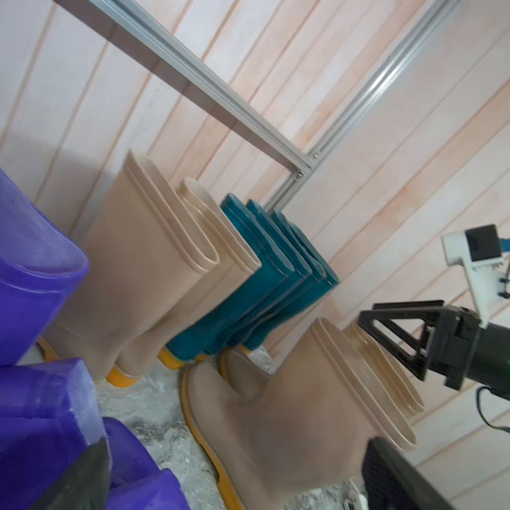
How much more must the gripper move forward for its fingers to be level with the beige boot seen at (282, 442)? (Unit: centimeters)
roughly 23.9 cm
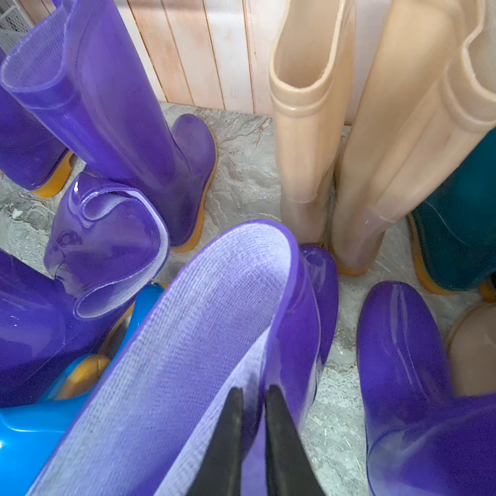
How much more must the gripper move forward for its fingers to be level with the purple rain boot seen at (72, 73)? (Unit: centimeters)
roughly 15.3 cm
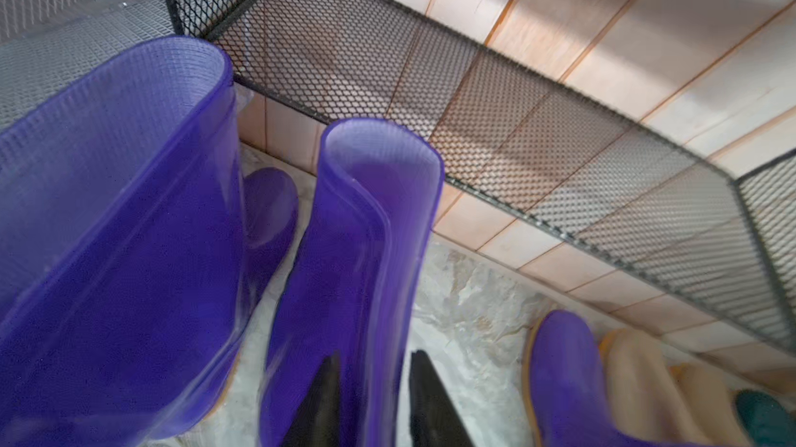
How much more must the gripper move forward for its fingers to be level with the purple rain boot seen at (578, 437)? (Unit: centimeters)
roughly 9.9 cm
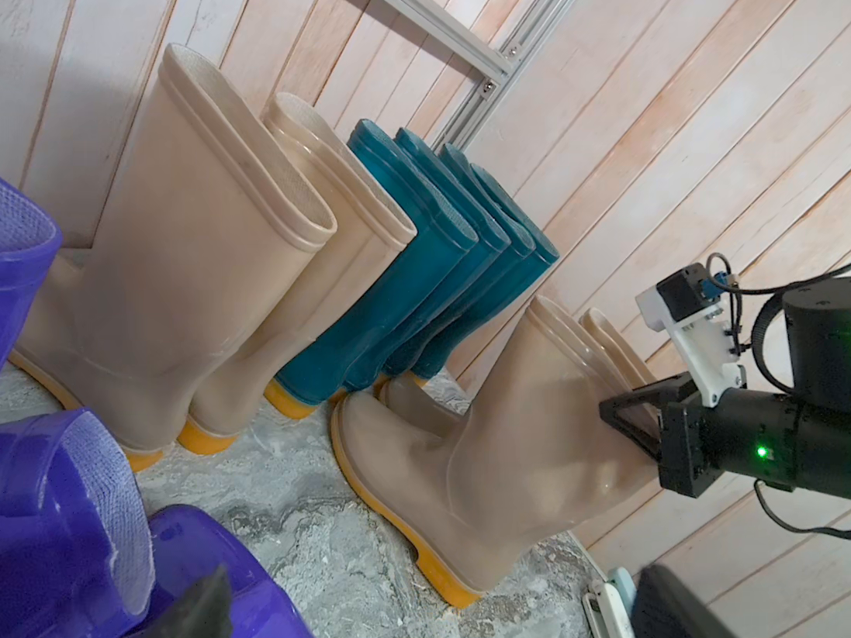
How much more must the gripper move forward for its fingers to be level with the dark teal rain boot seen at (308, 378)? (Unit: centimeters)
roughly 36.4 cm
